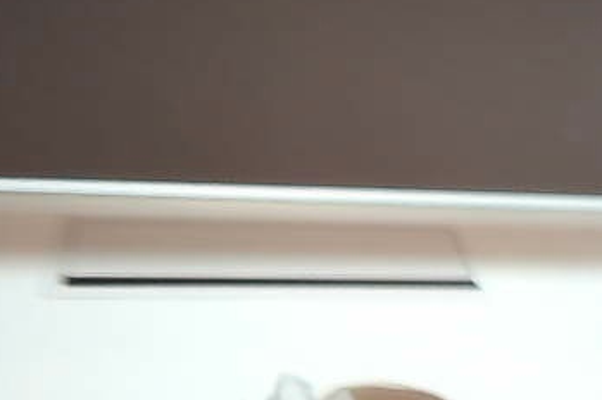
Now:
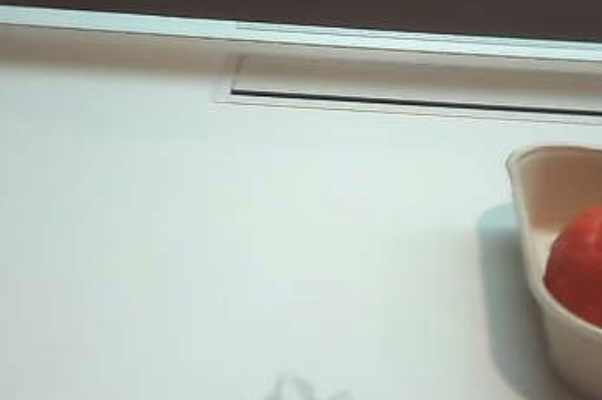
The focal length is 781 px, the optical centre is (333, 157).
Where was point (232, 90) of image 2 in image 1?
[64, 277]
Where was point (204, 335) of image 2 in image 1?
out of view
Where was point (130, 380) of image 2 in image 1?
out of view
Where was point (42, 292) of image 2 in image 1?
out of view
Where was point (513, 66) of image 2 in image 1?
[331, 217]
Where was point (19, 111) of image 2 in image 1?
out of view
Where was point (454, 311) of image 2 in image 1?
out of view
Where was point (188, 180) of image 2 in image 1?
out of view
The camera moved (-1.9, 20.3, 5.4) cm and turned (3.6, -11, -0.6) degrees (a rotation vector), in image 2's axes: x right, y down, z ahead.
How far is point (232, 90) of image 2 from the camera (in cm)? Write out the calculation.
In image 1: (64, 277)
Lens distortion: small
Corrected for the turn = (64, 277) rotated by (-3.6, 11, 0.6) degrees = (220, 319)
Parallax in y = 319 − 90 = 229 px
Pixels from centre = 319 − 157 = 162 px
Depth = (focal length × move down − pixels from centre × move ahead) ÷ parallax = (781 × 20.3 − 162 × 5.4) ÷ 229 = (15854.3 − 874.8) ÷ 229 = 14979.5 ÷ 229 = 65.4 cm
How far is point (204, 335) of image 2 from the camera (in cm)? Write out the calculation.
In image 1: out of view, so can't triangulate
Depth ≈ 37.4 cm
